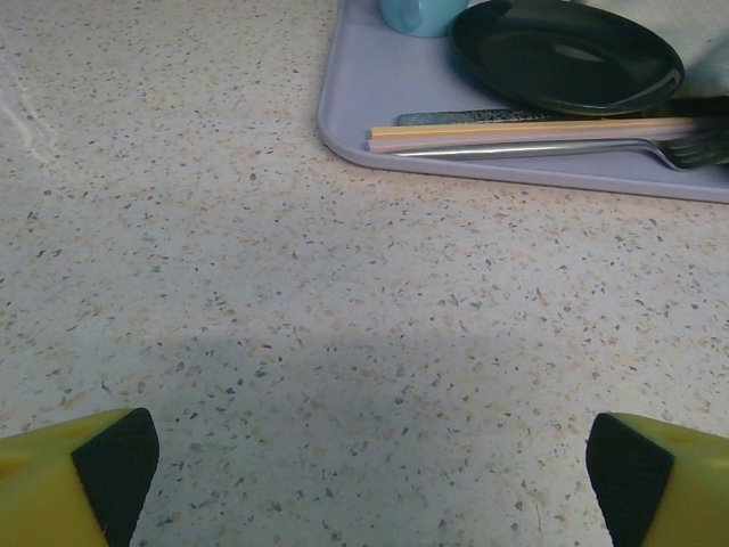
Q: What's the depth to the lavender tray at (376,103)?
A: 10.6 in
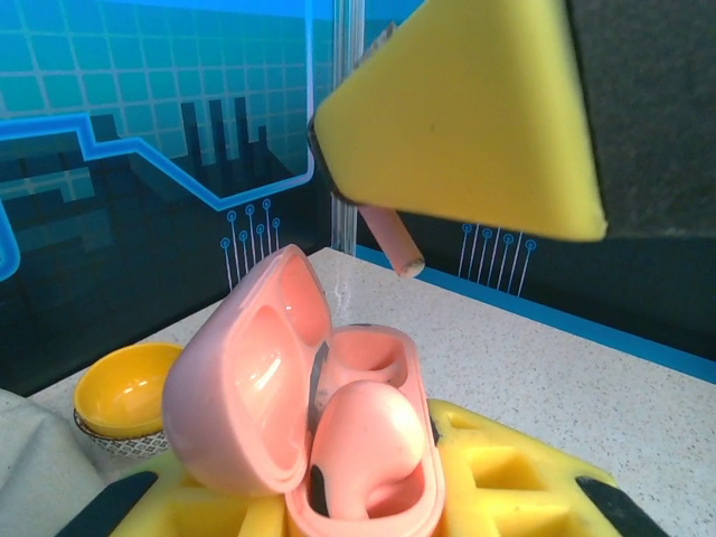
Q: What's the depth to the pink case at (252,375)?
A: 2.2 in
